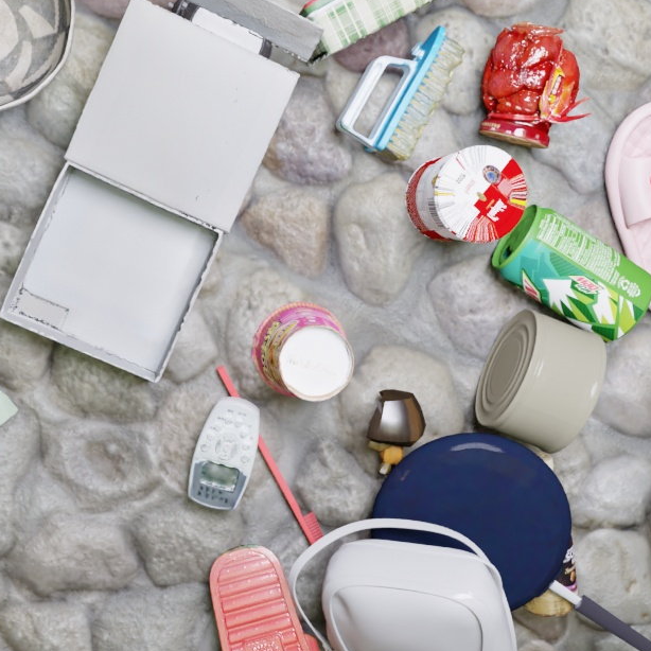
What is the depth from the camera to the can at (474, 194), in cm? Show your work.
Edge pixels: (406, 194), (528, 194)
Actual size across the view: about 11.7 cm
Apparent size = 528 - 406 = 122 px
Focal length: about 970 px
Distance = focal length * actual size / apparent size = 970 * 11.7 / 122 = 93.0 cm
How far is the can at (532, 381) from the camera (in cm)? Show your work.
Edge pixels: (565, 322), (518, 440)
Actual size across the view: about 12.5 cm
Apparent size = sqrt((565 - 518)^2 + (440 - 322)^2) = 127 px
Distance = focal length * actual size / apparent size = 970 * 12.5 / 127 = 95.5 cm
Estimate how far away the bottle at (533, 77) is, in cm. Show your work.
Edge pixels: (531, 23), (532, 148)
Actual size across the view: about 12.1 cm
Apparent size = sqrt((532 - 531)^2 + (148 - 23)^2) = 125 px
Distance = focal length * actual size / apparent size = 970 * 12.1 / 125 = 93.9 cm
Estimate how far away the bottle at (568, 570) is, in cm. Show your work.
Edge pixels: (552, 454), (548, 616)
Actual size across the view: about 17.0 cm
Apparent size = sqrt((552 - 548)^2 + (616 - 454)^2) = 162 px
Distance = focal length * actual size / apparent size = 970 * 17.0 / 162 = 101.8 cm
